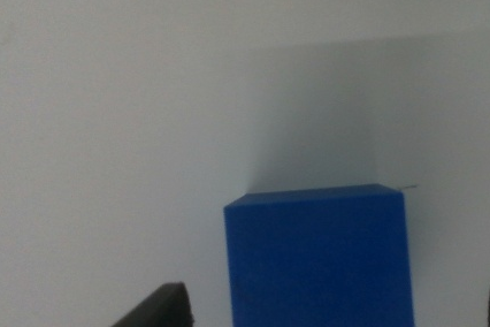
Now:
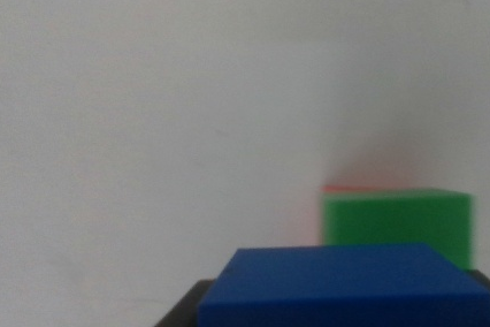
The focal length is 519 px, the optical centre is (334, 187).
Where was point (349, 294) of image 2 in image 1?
on the gripper
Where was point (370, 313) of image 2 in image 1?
moved
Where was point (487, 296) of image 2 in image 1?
on the gripper
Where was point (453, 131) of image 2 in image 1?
out of view
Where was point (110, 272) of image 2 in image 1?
out of view
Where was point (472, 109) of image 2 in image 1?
out of view
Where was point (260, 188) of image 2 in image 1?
out of view
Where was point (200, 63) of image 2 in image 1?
out of view
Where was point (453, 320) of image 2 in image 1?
on the gripper
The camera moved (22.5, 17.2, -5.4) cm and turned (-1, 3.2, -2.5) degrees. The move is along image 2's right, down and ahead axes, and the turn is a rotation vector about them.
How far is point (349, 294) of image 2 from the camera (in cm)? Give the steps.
Match in image 1: it moves with the camera, so can't triangulate
Depth by eye ≈ 9.4 cm
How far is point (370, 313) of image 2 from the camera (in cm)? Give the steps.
Match in image 1: it moved, so can't triangulate
Depth by eye ≈ 9.1 cm
